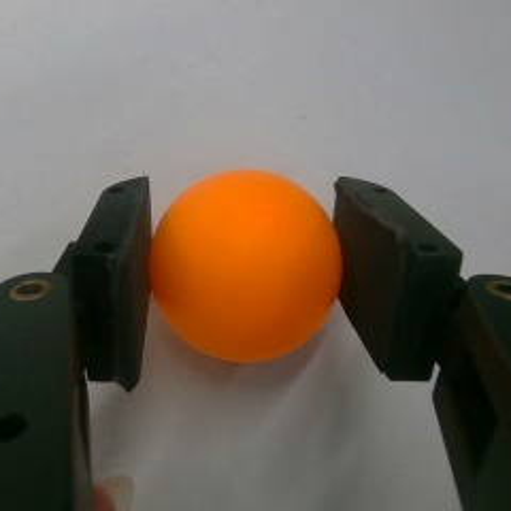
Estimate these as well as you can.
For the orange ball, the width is 3.4 centimeters.
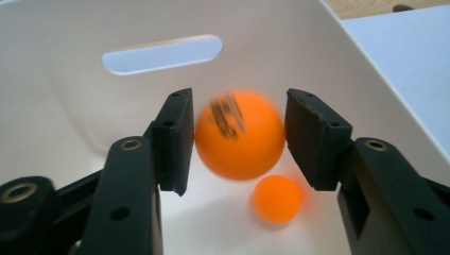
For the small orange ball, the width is 4.0 centimeters.
